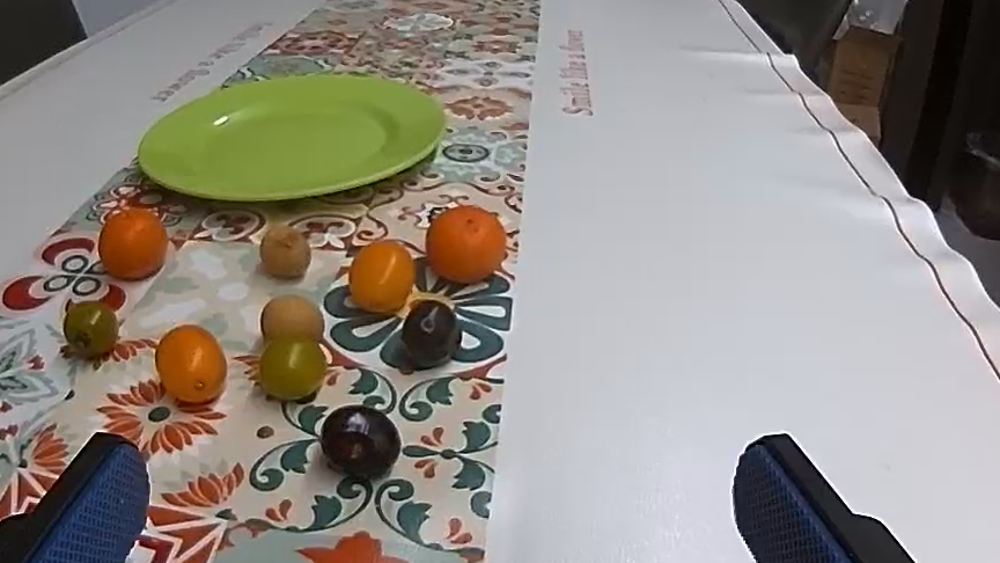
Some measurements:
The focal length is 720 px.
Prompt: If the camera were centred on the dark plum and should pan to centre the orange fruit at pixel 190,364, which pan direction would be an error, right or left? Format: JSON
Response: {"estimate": "right"}

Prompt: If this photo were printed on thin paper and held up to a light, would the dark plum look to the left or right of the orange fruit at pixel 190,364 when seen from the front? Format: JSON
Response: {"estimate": "right"}

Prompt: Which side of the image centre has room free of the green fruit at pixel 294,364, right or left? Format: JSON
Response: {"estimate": "right"}

